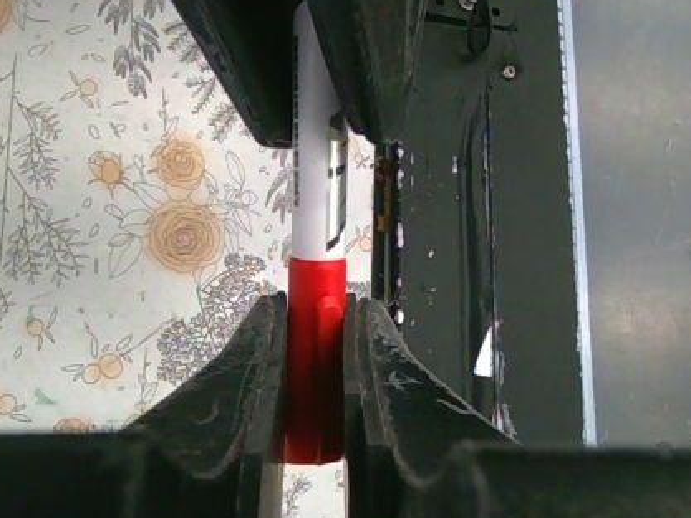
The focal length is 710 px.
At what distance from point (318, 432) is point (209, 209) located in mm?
287

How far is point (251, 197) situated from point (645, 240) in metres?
0.26

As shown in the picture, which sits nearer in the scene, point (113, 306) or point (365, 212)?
point (113, 306)

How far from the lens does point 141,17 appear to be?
400mm

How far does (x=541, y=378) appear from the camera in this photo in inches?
17.12

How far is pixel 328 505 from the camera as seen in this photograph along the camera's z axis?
1.269 feet

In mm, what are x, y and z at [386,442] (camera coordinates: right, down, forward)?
(4, 19, 74)

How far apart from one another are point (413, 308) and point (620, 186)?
0.570ft

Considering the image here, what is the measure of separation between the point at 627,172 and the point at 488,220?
114mm

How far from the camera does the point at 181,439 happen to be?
0.07 meters

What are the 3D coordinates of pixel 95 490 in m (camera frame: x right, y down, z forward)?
(-0.011, 0.010, 0.032)

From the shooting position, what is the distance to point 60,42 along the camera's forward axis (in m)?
0.38

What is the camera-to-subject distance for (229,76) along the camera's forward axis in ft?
0.39

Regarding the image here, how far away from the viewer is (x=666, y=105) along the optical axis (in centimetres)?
50.1

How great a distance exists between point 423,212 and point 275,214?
0.09 metres

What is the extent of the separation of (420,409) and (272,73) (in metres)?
0.06

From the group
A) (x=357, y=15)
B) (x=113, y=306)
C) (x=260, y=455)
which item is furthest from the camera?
(x=113, y=306)

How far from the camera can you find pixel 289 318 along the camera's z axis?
12.7 centimetres

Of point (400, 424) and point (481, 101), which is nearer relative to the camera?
point (400, 424)

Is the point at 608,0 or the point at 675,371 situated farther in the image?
the point at 608,0

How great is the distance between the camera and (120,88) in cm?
39.0

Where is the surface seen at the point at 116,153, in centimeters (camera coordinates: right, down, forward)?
(-12.5, -5.8, 38.3)

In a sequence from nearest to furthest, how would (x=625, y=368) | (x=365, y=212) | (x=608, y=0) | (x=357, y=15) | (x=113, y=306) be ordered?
(x=357, y=15) → (x=113, y=306) → (x=365, y=212) → (x=625, y=368) → (x=608, y=0)
